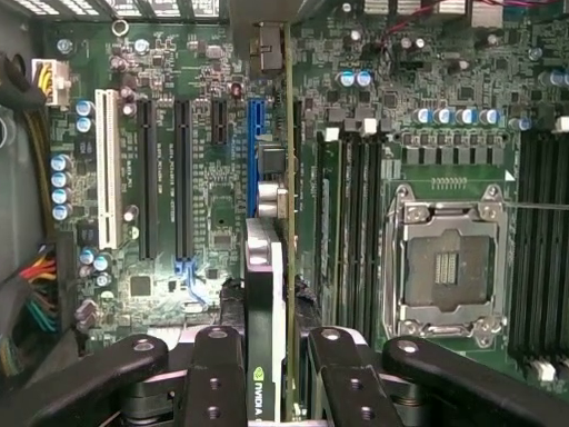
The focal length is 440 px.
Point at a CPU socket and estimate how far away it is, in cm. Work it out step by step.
Location: (443, 265)
Edge pixels: (443, 335), (445, 201)
Apparent size = √((445 − 443)² + (335 − 201)²) = 134 px
Physical size ≈ 8.3 cm
Depth = focal length × physical size / apparent size = 440 × 8.3 / 134 = 27.3 cm
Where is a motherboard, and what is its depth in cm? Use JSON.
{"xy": [439, 127], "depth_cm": 25.6}
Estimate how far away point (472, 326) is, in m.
0.265
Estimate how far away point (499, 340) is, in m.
0.271
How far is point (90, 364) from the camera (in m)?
0.091
